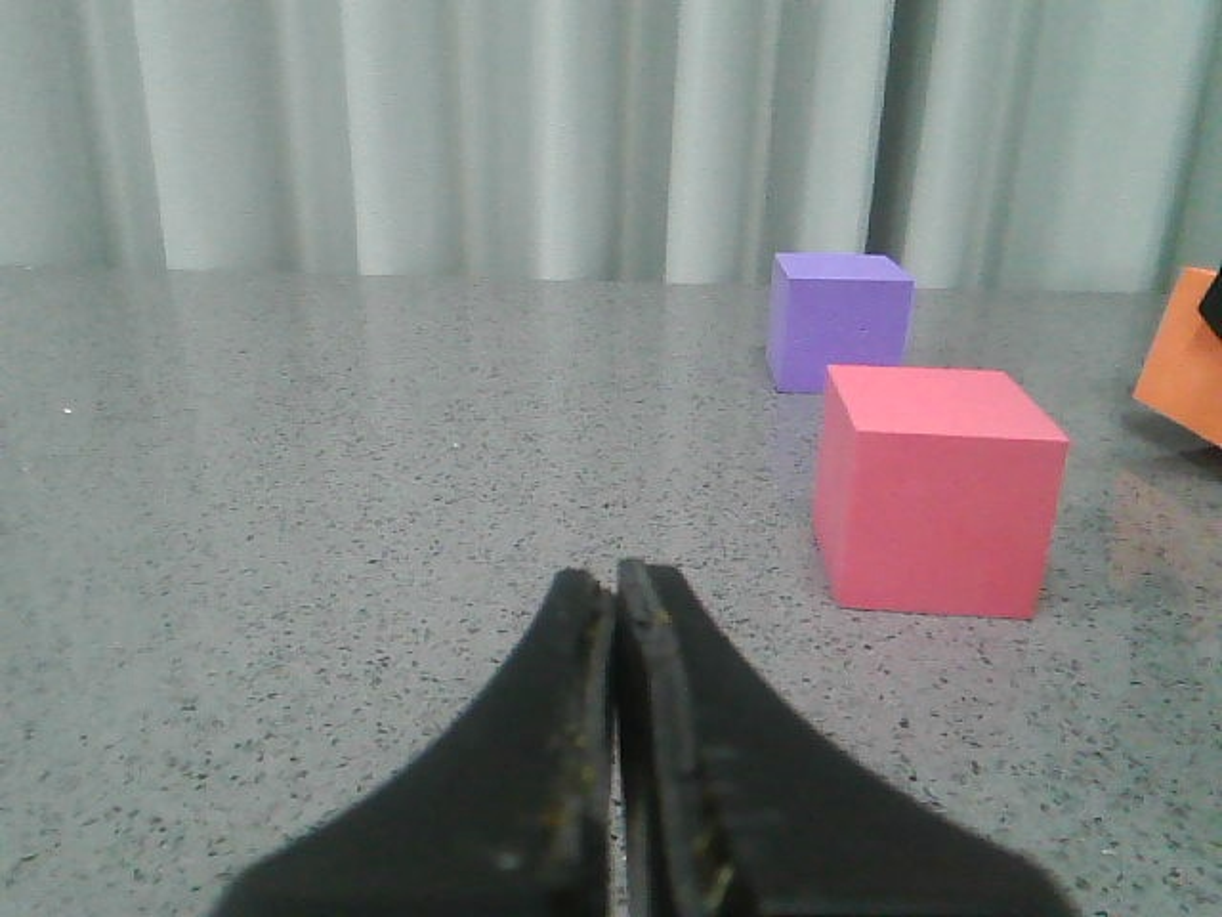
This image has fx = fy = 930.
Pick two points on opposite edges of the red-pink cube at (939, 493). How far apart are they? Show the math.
Actual size ~ 8.1 cm
Edges: (931, 613), (948, 369)
Apparent size = sqrt((948 - 931)**2 + (613 - 369)**2) = 245 px
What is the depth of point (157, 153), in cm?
66.0
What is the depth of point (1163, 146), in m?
0.65
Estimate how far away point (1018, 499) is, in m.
0.27
